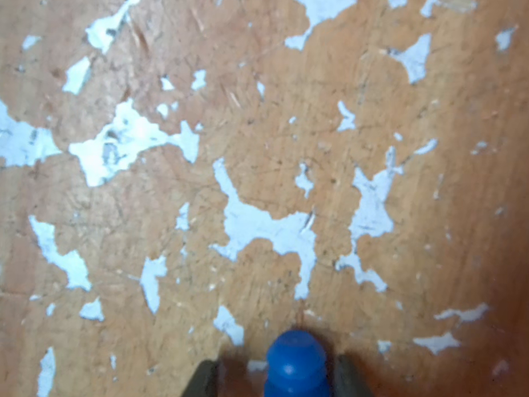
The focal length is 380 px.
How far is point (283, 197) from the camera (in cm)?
9.3
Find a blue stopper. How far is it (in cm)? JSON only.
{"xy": [297, 387], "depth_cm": 8.6}
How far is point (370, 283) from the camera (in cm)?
9.4
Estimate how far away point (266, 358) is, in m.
0.09
